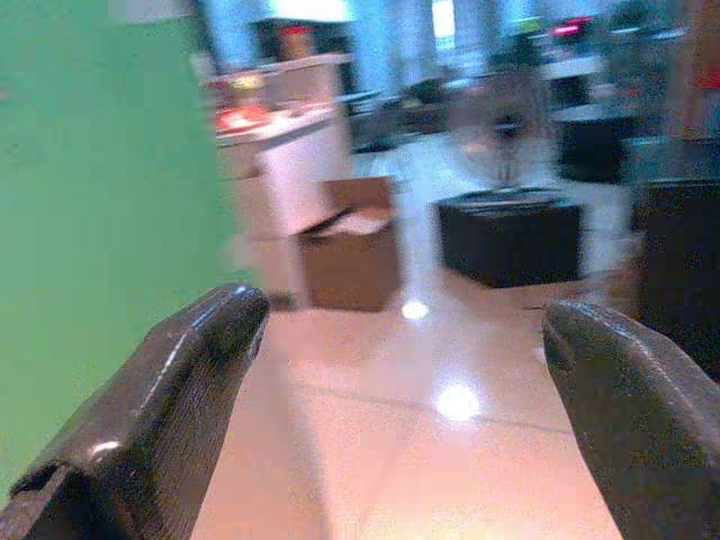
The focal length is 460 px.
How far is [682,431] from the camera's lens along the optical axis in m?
0.061

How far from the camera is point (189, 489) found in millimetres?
71

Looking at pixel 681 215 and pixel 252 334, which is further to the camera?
pixel 681 215

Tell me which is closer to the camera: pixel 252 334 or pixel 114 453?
pixel 114 453

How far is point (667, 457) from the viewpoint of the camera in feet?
0.210

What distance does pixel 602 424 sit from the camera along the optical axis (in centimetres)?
7.9

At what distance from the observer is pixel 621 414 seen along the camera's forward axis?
74 millimetres

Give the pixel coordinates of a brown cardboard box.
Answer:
[354,252]

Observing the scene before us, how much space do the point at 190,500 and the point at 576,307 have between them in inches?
3.16

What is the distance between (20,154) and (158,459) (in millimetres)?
356

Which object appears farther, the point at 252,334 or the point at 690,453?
the point at 252,334

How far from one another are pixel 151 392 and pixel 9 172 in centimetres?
34.4

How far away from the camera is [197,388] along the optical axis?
0.071 metres

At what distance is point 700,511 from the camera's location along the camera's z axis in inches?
2.38

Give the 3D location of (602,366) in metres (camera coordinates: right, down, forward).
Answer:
(0.042, 0.017, 0.079)

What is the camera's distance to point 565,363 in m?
0.092

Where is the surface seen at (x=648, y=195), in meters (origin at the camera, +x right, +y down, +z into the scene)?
(0.586, -0.156, 0.924)
